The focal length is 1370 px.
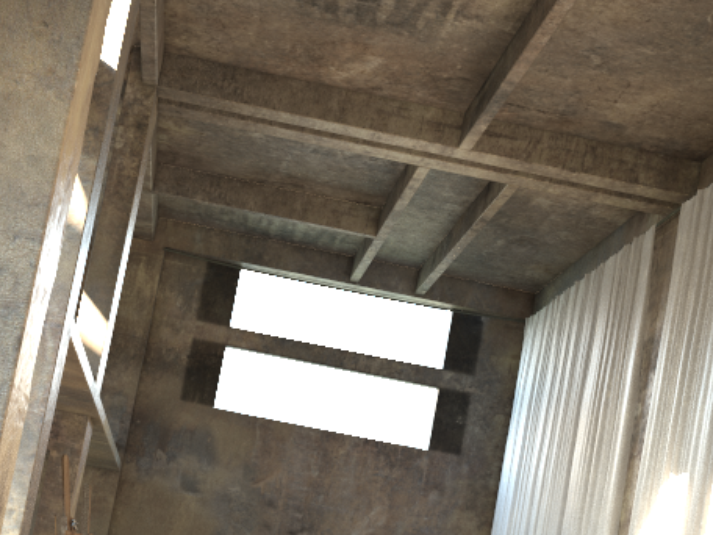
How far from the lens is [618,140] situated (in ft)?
69.3

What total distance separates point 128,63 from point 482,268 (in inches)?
425

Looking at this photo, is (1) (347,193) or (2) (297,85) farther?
(1) (347,193)

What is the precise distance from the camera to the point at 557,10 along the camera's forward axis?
53.2 feet

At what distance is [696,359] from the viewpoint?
19.1 metres

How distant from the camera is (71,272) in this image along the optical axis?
12.4m

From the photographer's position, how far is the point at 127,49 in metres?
13.4

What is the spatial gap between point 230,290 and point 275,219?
2.33 m

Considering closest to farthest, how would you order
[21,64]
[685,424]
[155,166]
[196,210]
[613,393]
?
[21,64]
[685,424]
[613,393]
[155,166]
[196,210]

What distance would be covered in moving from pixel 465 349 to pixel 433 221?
14.9 feet

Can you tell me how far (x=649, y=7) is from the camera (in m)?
17.0

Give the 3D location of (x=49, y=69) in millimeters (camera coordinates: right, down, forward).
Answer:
(-1247, -797, 5633)

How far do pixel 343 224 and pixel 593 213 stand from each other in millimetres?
4596

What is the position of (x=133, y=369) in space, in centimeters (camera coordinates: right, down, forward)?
(-468, 213, 2864)

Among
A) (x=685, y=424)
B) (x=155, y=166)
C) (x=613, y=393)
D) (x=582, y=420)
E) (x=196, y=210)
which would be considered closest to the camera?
(x=685, y=424)

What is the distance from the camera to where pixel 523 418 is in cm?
2801

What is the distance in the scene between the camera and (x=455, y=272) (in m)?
29.7

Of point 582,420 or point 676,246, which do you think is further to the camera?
point 582,420

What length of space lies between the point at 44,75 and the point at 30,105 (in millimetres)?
137

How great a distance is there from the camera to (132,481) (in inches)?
1118

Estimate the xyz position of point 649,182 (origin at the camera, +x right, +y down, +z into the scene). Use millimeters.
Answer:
(4316, -1211, 21235)

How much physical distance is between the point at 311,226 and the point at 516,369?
657 centimetres

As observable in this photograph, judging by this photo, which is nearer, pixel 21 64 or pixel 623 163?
pixel 21 64
